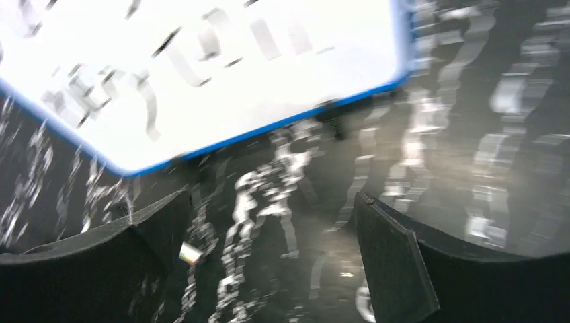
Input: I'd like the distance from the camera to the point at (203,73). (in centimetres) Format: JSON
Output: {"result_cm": 21.5}
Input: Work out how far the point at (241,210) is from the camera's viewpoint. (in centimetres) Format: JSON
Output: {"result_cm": 28.7}
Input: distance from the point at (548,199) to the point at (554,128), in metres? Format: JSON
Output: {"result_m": 0.052}
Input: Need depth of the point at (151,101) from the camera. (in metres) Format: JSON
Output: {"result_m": 0.234}
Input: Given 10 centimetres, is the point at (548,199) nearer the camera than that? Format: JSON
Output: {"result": false}
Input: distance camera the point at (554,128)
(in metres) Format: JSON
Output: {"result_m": 0.209}
